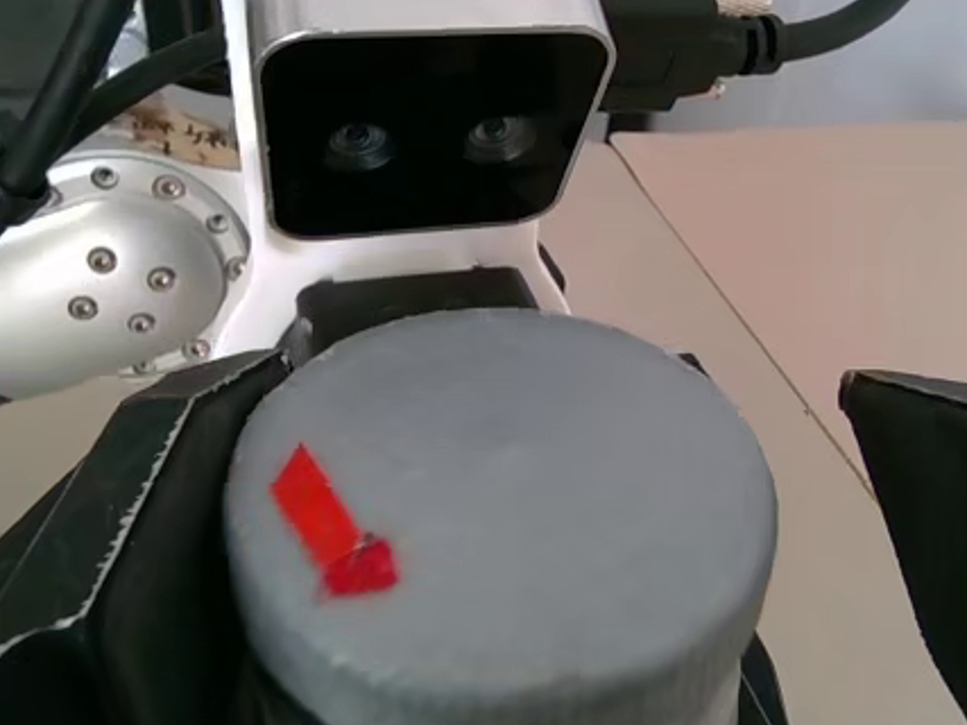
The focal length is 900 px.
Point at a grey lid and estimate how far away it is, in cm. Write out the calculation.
Location: (567, 488)
Edges: (228, 506), (772, 552)
Size in the image = sqrt((772 - 228)^2 + (552 - 506)^2) = 546 px
Physical size ≈ 4.5 cm
Depth = focal length * physical size / size in the image = 900 * 4.5 / 546 = 7.4 cm
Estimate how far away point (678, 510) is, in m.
0.076
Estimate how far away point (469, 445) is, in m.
0.079
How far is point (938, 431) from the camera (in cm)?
8.3
